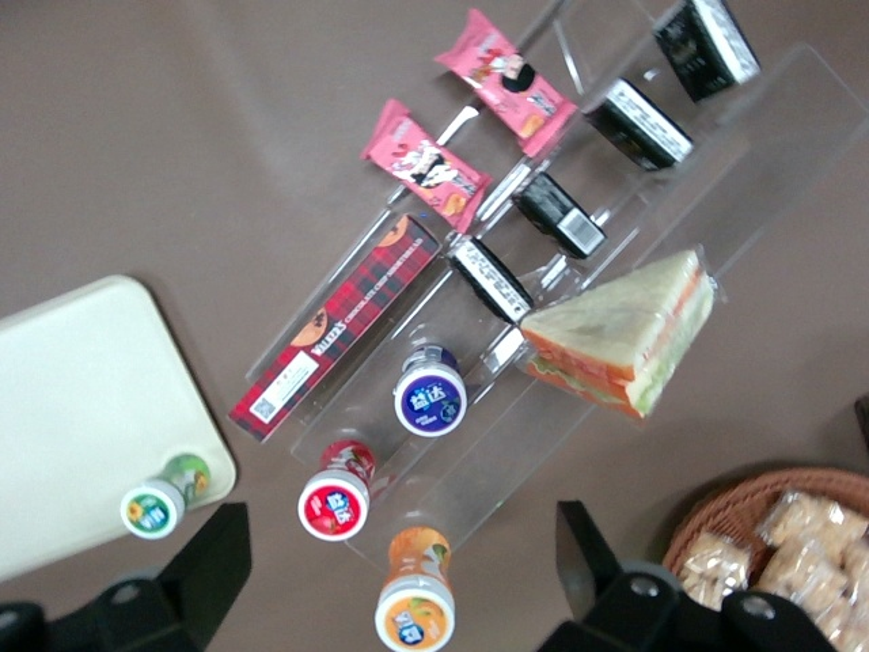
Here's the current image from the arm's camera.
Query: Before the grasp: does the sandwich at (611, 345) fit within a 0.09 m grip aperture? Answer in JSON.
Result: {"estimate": false}
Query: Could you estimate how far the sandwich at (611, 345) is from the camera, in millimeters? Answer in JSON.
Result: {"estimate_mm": 317}
